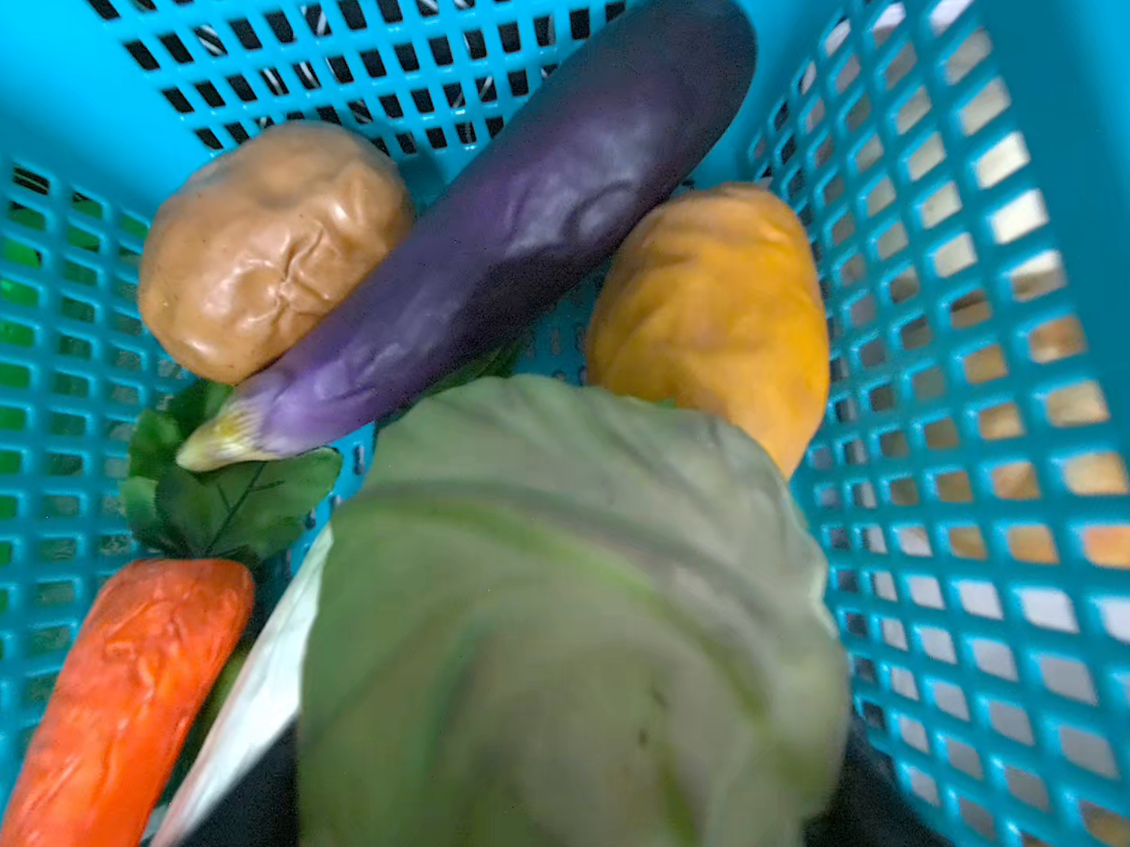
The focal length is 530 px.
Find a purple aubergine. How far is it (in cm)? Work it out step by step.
Location: (498, 245)
Edges: (292, 456), (739, 4)
Apparent span = sqrt((739 - 292)^2 + (456 - 4)^2) = 636 px
Physical span ≈ 17.6 cm
Depth = focal length * physical span / apparent span = 530 * 17.6 / 636 = 14.7 cm
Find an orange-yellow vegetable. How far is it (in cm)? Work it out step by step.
Location: (712, 310)
Edges: (616, 256), (829, 359)
Apparent span = sqrt((829 - 616)^2 + (359 - 256)^2) = 237 px
Physical span ≈ 6.0 cm
Depth = focal length * physical span / apparent span = 530 * 6.0 / 237 = 13.4 cm
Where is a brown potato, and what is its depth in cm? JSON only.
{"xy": [269, 237], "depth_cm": 15.0}
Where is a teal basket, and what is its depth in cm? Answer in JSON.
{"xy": [1005, 370], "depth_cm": 10.1}
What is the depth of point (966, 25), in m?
0.099
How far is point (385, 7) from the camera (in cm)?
15.0
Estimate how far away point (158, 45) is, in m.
0.150
